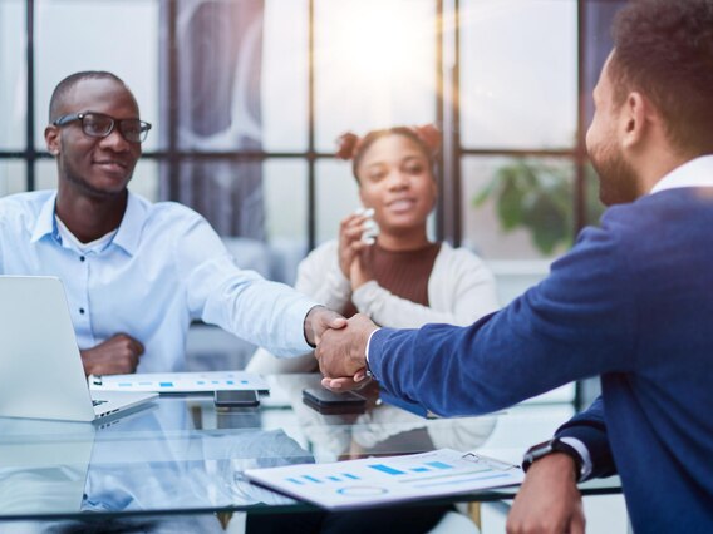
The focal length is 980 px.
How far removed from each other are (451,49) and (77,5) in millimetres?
1555

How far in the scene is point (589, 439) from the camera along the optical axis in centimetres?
131

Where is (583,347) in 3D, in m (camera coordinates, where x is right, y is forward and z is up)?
(0.26, 1.13, -0.09)

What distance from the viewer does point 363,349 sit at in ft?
5.37

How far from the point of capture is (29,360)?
1.64 m

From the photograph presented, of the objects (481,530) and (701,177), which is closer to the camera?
(701,177)

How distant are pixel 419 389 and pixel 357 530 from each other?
0.63 metres

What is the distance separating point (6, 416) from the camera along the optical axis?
1.75 metres

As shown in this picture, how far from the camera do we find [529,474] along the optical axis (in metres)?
1.25

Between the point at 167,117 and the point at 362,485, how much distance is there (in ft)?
9.98

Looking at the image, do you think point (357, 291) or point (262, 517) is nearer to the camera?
point (262, 517)

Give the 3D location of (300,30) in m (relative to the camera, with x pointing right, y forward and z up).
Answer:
(-0.23, 4.06, 0.98)

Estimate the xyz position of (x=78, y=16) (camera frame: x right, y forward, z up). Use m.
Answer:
(-1.13, 3.98, 1.02)

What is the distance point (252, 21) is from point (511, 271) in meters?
2.58

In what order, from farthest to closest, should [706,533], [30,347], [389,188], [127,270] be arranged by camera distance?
[389,188], [127,270], [30,347], [706,533]

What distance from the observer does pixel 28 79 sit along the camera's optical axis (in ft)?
12.7

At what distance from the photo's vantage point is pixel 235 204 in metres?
4.18

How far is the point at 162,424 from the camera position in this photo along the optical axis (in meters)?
1.72

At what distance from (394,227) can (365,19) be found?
4.41 feet

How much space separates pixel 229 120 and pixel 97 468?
9.48 ft

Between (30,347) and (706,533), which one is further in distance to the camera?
(30,347)

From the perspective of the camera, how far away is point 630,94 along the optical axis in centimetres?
125

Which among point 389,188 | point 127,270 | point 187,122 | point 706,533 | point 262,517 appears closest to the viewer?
point 706,533
